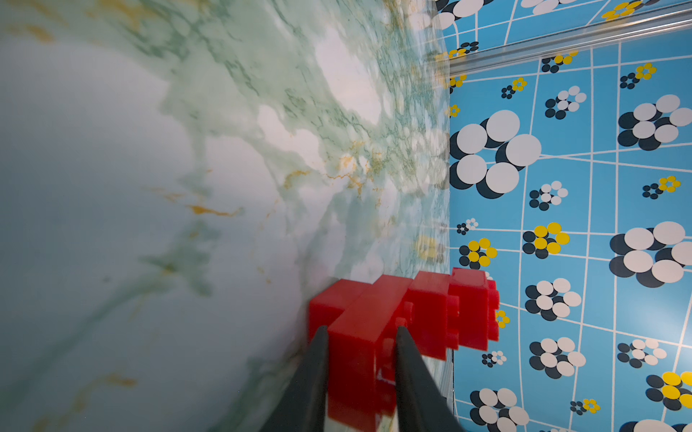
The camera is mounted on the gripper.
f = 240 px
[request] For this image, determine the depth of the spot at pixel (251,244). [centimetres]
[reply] Estimated at 8.4 centimetres.
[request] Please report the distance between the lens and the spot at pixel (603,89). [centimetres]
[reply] 54.3 centimetres or so.
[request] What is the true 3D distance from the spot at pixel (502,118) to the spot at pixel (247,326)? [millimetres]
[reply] Roughly 727 millimetres.
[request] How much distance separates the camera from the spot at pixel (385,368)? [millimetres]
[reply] The camera is 79 millimetres from the spot at pixel (385,368).
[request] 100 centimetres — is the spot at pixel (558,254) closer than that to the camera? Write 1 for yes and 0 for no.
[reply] 1
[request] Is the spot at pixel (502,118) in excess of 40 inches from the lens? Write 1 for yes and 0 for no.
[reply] 0
